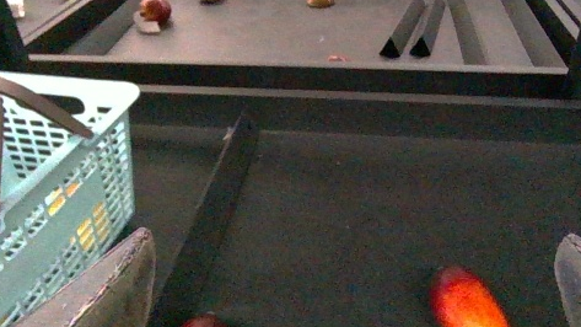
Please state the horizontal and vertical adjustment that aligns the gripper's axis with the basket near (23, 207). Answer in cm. left by 25.8; down by 18.8
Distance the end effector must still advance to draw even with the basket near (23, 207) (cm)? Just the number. 25.5
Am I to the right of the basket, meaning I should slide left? Yes
